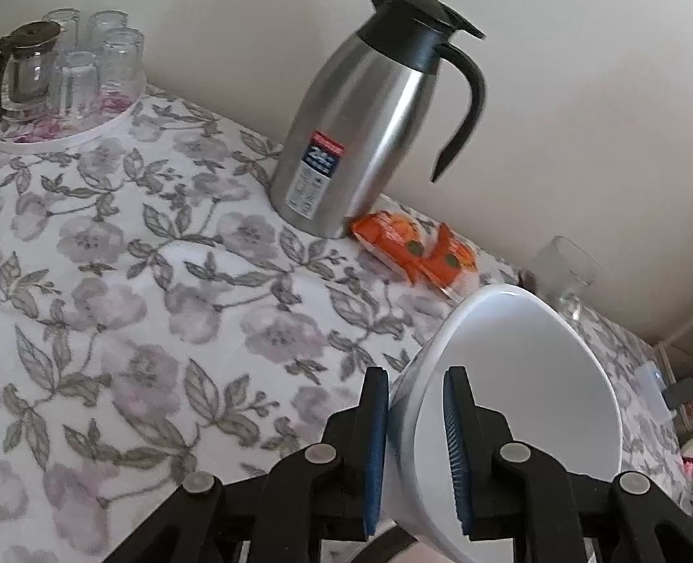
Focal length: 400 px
### Any idea how far the surface at (320, 253) is from the surface at (163, 81)? Measure in centimeters. Tell me briefly.
Straight line: 38.0 centimeters.

### Estimate depth: the surface at (88, 335). Measure in centimeters. Answer in a sentence.
It's about 26.6 centimeters away.

### Estimate the distance between the camera and the surface at (583, 228). Measure in centimeters. Tell me briefly.
About 53.6 centimeters.

### So which is further, the surface at (230, 310) or the surface at (320, 253)? Answer in a sentence.
The surface at (320, 253) is further away.

### What's the distance to the surface at (127, 296) from the camera position? Measure in centimeters. Tell me briefly.
Close to 30.2 centimeters.

